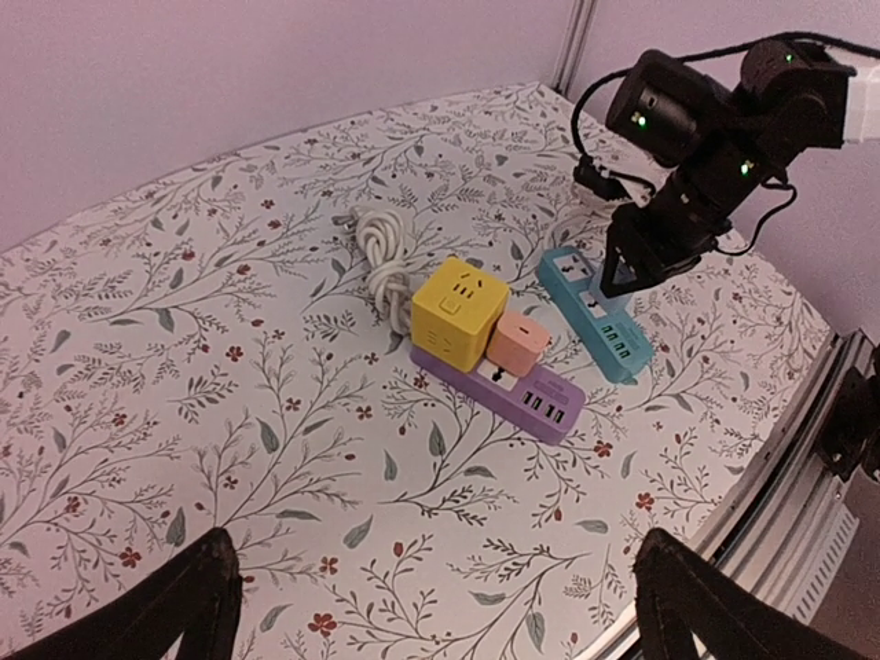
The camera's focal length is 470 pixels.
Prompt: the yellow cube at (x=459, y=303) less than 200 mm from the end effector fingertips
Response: no

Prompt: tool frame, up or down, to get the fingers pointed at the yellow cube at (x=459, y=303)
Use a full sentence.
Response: For pointing at the yellow cube at (x=459, y=303), the required vertical shift in the tool frame is down.

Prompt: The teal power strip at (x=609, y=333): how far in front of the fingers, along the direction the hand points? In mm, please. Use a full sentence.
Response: In the gripper's forward direction, the gap from the tips to the teal power strip at (x=609, y=333) measures 334 mm.

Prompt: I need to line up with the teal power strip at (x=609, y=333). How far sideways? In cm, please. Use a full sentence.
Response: Lining my fingers up with the teal power strip at (x=609, y=333) takes a sideways move of 17.0 cm to the right.

